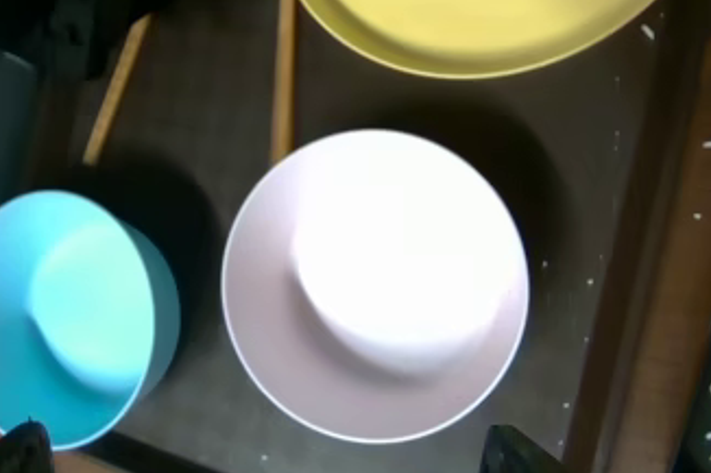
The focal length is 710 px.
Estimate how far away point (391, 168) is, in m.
0.288
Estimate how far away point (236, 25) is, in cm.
35.2
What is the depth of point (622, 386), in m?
0.276
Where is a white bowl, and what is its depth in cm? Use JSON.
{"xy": [374, 280], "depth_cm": 31.0}
